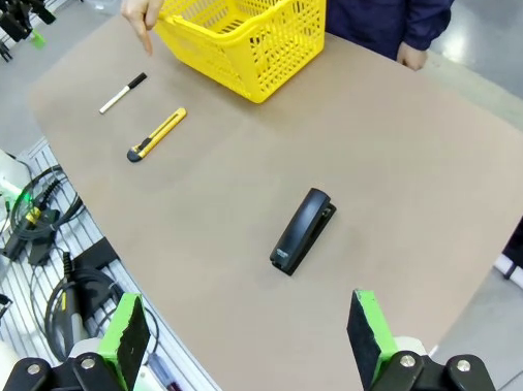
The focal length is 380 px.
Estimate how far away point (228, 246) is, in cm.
55.0
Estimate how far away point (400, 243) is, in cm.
47.6
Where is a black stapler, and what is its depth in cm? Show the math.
Pixel: (303, 230)
Edge pixels: (278, 268), (326, 194)
Size in the image = √((326 - 278)² + (268 - 194)²) = 88 px
Real size ≈ 11.6 cm
Depth = focal length × real size / size in the image = 380 × 11.6 / 88 = 50.1 cm
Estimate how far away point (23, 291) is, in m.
0.80
